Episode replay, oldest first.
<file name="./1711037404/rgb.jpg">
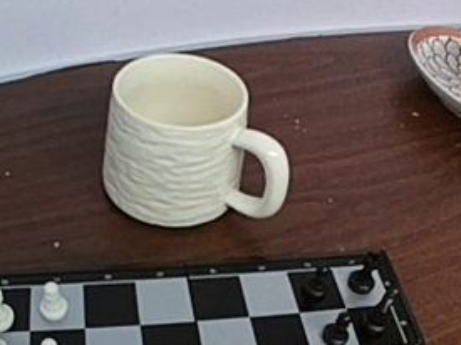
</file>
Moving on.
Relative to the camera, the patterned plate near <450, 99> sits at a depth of 0.539 meters.
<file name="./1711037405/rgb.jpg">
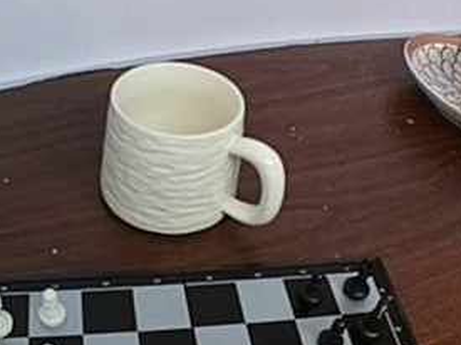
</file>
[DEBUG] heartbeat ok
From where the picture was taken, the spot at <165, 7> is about 0.574 meters away.
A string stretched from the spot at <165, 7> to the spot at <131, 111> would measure 0.229 meters.
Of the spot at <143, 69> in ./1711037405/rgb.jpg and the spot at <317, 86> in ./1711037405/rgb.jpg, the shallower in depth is the spot at <143, 69> in ./1711037405/rgb.jpg.
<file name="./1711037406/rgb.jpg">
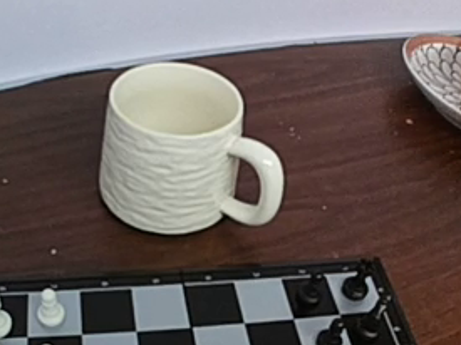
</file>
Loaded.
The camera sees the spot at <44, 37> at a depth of 0.527 meters.
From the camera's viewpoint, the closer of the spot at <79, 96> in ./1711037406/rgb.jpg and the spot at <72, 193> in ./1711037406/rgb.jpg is the spot at <72, 193> in ./1711037406/rgb.jpg.
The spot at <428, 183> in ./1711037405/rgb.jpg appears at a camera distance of 0.491 meters.
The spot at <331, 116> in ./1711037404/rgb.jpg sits 0.527 meters from the camera.
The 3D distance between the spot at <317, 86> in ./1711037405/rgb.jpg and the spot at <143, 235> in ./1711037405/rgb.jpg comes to 0.279 meters.
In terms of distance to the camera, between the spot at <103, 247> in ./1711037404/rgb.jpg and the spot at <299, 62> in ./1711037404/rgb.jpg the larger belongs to the spot at <299, 62> in ./1711037404/rgb.jpg.
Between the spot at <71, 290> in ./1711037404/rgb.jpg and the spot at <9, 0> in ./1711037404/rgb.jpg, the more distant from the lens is the spot at <9, 0> in ./1711037404/rgb.jpg.
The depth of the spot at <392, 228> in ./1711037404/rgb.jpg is 0.425 meters.
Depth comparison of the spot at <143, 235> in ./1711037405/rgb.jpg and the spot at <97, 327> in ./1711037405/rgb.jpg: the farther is the spot at <143, 235> in ./1711037405/rgb.jpg.
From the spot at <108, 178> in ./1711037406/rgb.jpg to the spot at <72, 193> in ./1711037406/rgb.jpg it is 0.044 meters.
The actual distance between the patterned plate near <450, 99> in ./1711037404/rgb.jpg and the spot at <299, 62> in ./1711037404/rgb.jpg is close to 0.162 meters.
